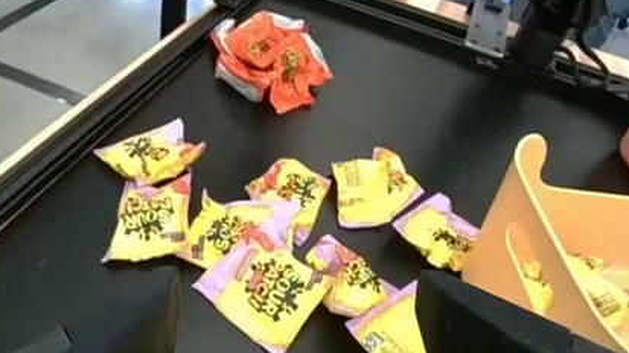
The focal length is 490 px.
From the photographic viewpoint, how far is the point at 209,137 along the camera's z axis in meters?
0.452

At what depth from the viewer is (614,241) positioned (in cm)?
42.1

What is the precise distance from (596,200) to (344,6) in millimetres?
439

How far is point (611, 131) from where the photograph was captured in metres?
0.630

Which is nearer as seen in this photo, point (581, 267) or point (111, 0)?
point (581, 267)

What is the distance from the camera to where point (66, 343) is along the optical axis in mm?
63

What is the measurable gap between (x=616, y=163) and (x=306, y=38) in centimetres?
36.6

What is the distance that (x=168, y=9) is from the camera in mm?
631

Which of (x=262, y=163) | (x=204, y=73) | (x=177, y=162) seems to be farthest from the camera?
(x=204, y=73)

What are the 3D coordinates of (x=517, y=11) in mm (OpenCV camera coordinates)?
(296, -244, 787)

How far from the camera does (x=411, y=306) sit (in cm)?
34.5

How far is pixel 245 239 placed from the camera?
34.7cm

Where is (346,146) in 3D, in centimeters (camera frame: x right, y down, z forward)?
(2.9, -2.8, 49.0)

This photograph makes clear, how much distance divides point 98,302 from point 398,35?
0.541m

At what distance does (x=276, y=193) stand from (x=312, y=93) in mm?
183

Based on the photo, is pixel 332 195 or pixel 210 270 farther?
pixel 332 195

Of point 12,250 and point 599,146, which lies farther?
point 599,146

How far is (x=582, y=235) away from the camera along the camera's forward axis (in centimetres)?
41.3

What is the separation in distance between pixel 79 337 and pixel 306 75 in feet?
1.573

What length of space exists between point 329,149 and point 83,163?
0.738 ft

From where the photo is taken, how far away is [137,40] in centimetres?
208.4

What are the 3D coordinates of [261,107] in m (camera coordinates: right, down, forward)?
(-0.056, -0.070, 0.507)

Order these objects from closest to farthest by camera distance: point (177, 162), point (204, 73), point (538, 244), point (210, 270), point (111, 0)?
point (538, 244) < point (210, 270) < point (177, 162) < point (204, 73) < point (111, 0)
